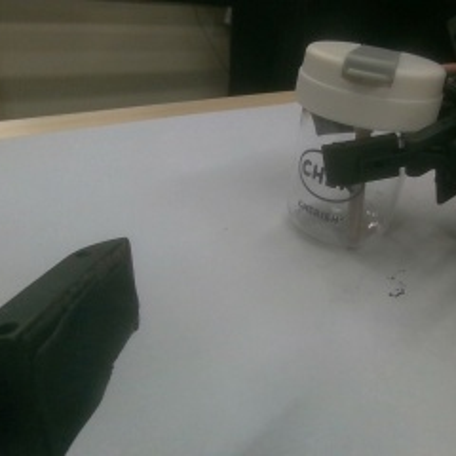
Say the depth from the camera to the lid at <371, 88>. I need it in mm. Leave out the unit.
211

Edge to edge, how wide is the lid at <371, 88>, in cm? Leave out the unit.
4.5

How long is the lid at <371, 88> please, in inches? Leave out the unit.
3.2

